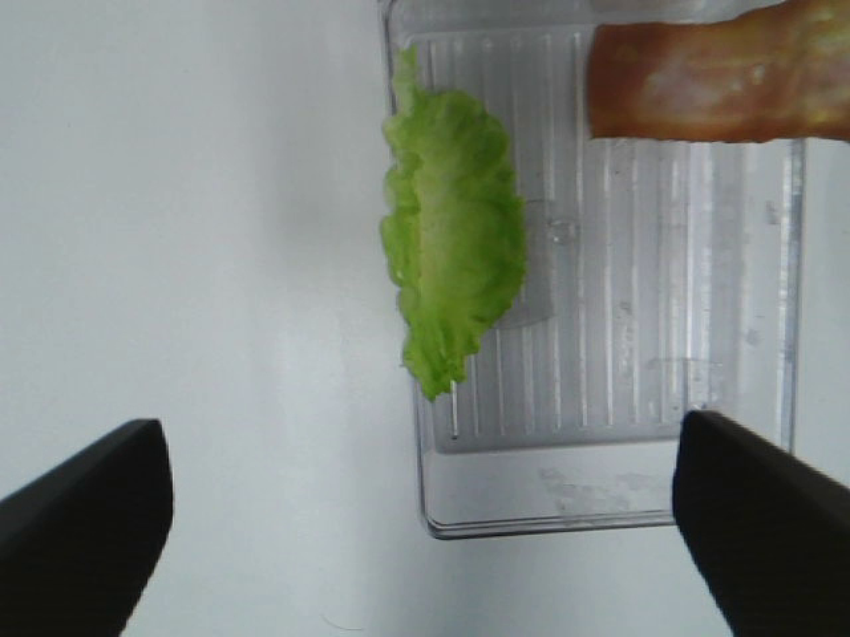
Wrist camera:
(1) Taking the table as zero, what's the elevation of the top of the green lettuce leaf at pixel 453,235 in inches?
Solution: 1.6 in
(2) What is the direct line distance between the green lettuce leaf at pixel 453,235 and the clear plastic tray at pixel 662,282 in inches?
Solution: 3.6 in
